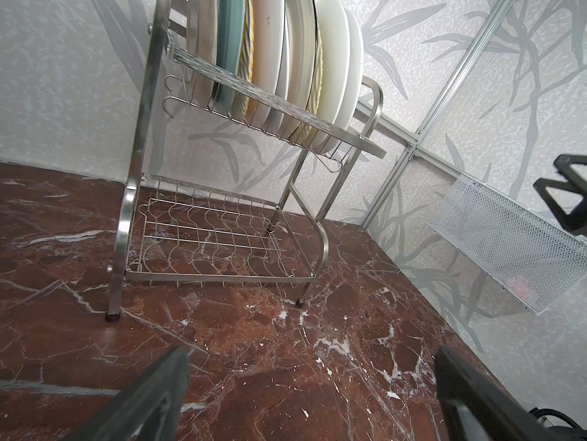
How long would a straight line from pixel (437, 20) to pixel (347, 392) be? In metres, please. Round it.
0.94
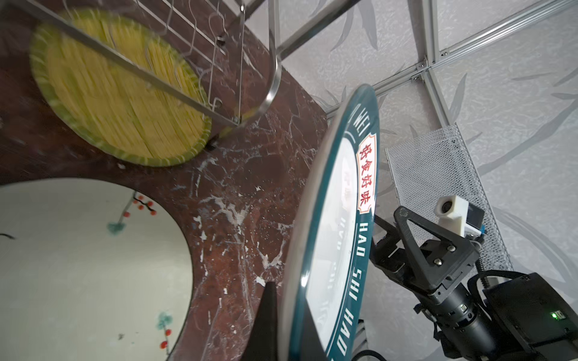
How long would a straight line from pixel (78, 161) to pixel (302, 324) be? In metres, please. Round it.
0.26
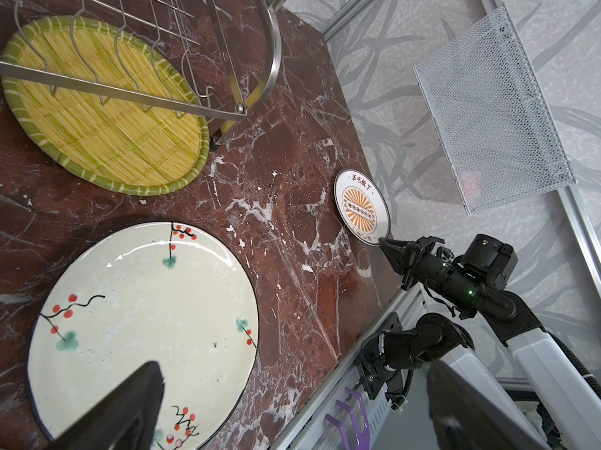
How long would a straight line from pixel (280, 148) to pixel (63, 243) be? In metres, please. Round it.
0.34
